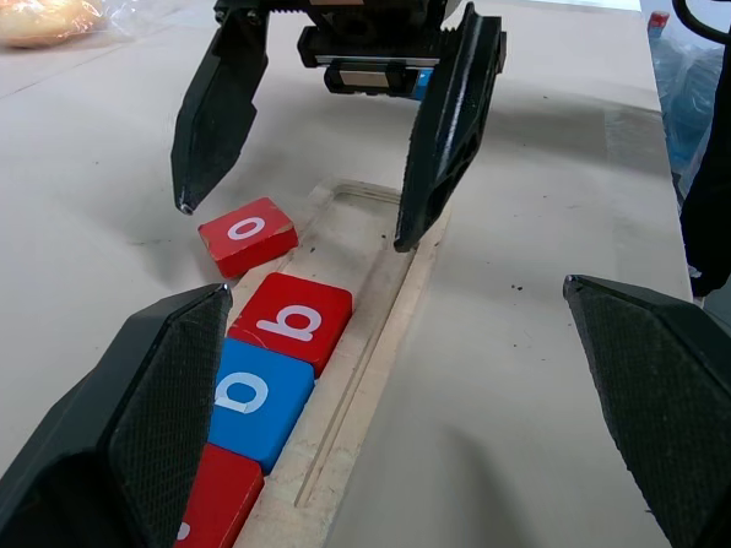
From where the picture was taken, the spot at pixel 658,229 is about 211 millimetres away.
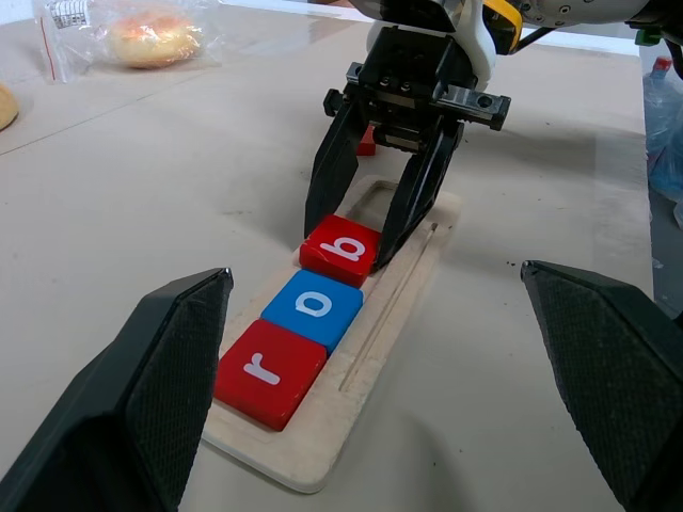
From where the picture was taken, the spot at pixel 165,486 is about 66 millimetres away.
